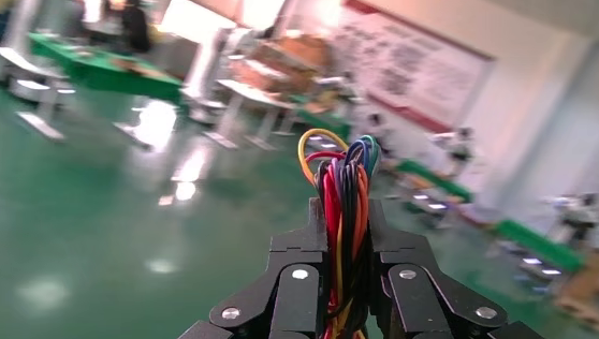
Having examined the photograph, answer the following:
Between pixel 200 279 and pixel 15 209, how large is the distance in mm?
961

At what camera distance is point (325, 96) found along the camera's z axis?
6.408m

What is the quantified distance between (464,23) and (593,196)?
253.1 cm

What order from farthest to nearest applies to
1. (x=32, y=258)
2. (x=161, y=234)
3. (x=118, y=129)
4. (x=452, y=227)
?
(x=452, y=227), (x=118, y=129), (x=161, y=234), (x=32, y=258)

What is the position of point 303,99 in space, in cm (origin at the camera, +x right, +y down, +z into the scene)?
(5.5, -91.1, 624.2)

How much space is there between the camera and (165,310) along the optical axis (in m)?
2.004

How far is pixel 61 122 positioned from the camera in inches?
141.68

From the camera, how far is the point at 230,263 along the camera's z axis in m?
2.585

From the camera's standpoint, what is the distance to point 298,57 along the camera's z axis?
6.232 metres

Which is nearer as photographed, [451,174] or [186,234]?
[186,234]

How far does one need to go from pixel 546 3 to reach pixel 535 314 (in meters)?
3.261

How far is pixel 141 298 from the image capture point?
2018 millimetres

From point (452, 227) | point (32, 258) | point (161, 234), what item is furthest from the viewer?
point (452, 227)

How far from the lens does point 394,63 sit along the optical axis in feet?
19.999

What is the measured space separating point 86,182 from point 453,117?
14.482 feet

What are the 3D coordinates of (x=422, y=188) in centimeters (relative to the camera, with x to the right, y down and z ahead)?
(152.7, 23.7, 576.6)

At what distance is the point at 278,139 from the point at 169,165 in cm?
240.8

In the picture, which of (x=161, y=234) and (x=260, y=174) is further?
(x=260, y=174)

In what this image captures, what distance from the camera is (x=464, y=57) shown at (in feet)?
18.857

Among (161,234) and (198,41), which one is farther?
(198,41)

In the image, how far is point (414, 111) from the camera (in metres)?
5.996

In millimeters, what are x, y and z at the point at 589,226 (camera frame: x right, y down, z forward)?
(3092, 608, 4818)

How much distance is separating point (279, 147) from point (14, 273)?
12.521ft
